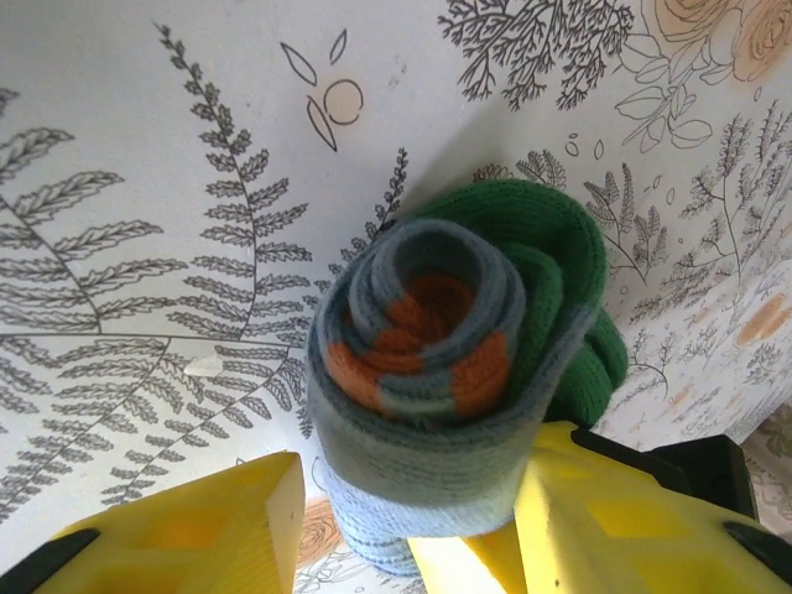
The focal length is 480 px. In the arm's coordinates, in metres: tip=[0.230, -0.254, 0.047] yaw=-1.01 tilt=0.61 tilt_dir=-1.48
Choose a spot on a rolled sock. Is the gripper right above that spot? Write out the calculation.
Rolled sock: at (433, 384)
Spot straight below the gripper: (332, 362)
Error right in the picture: about 0.004 m
Error up in the picture: about 0.027 m, ignoring height (the point only appears below the landing spot because of the viewpoint)
Picture right, in the arm's axes = (cos(yaw), sin(yaw)) = (cos(-1.01), sin(-1.01)) = (0.532, -0.847)
Picture up, in the arm's axes = (-sin(yaw), cos(yaw)) = (0.847, 0.532)
Move = error right * picture right + error up * picture up = 0.004 * (0.532, -0.847) + 0.027 * (0.847, 0.532) = (0.025, 0.011) m
Goal = tip + move = (0.230, -0.254) + (0.025, 0.011) = (0.255, -0.243) m
Distance to move = sqrt(0.025^2 + 0.011^2) = 0.027 m
Lined up (within 0.02 m)? 0.027 >= 0.02, so no
